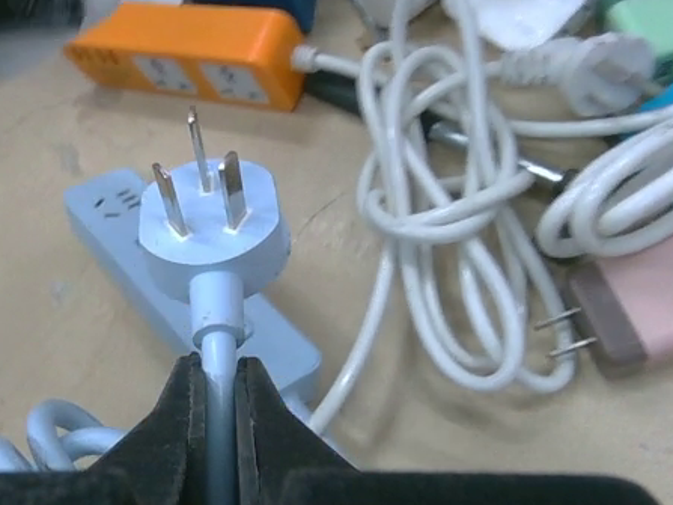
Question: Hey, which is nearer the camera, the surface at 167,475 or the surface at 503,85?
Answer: the surface at 167,475

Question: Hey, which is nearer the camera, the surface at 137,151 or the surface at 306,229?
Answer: the surface at 306,229

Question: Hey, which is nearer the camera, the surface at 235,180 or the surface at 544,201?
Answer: the surface at 235,180

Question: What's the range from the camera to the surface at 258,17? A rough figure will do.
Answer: approximately 13 in

